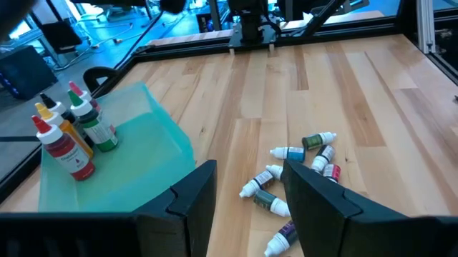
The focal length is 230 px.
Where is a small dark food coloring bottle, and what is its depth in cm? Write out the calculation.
Pixel: (99, 132)
Endpoints: (68, 90), (112, 148)
Apparent size = √((112 - 68)² + (148 - 90)²) = 73 px
Real size ≈ 11.7 cm
Depth = focal length × real size / apparent size = 230 × 11.7 / 73 = 36.9 cm
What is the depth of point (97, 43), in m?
3.747
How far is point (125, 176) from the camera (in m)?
0.360
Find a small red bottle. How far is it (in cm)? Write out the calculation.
Pixel: (61, 146)
Endpoints: (32, 117), (90, 175)
Apparent size = √((90 - 32)² + (175 - 117)²) = 82 px
Real size ≈ 11.6 cm
Depth = focal length × real size / apparent size = 230 × 11.6 / 82 = 32.5 cm
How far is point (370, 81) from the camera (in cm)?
43.0
